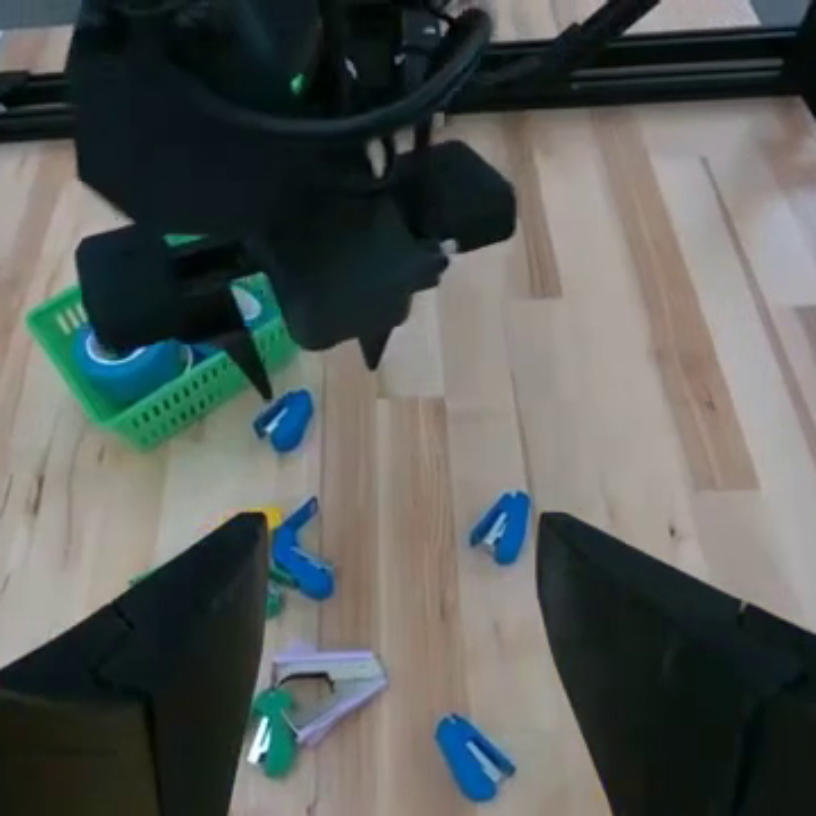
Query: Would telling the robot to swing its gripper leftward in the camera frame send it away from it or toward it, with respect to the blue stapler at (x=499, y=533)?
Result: Away from it
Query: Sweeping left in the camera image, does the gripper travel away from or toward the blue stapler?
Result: Away from
